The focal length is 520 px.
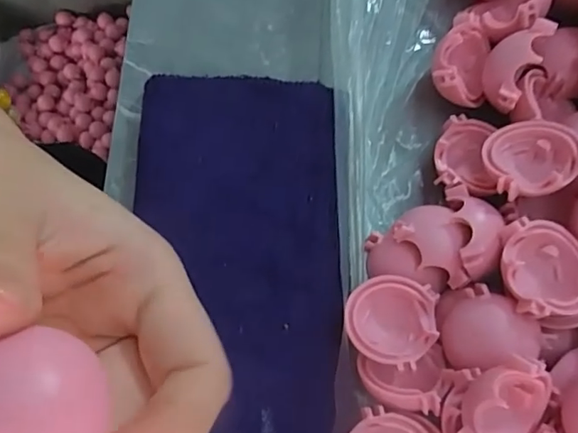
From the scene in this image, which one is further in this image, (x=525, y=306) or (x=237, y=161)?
(x=237, y=161)

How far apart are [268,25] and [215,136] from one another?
0.055m

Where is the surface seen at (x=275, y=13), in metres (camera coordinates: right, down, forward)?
(-0.006, -0.082, 0.217)

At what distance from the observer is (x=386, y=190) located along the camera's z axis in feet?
0.666

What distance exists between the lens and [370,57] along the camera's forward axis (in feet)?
0.693

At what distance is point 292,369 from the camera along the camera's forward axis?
17.4 centimetres

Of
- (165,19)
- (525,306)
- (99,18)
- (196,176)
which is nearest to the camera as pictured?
(525,306)

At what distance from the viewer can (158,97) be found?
0.648 feet

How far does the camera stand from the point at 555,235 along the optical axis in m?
0.172

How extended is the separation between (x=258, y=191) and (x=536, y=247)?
9.4 centimetres

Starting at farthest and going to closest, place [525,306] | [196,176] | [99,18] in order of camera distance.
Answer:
[99,18]
[196,176]
[525,306]

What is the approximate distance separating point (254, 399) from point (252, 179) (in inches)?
3.06

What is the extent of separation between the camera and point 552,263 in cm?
17.6

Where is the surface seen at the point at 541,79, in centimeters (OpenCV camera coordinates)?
(9.4, -5.1, 20.6)

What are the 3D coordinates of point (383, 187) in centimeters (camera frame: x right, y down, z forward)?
(3.5, -1.1, 20.3)

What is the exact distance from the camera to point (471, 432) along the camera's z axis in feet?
0.466

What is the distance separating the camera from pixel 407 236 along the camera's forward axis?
0.591 feet

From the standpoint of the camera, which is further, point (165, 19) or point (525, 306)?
point (165, 19)

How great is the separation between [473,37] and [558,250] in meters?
0.085

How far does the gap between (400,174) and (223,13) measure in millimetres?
97

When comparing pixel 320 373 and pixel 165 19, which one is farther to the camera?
pixel 165 19

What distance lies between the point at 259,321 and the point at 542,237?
0.095 metres

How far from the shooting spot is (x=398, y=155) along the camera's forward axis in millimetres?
207
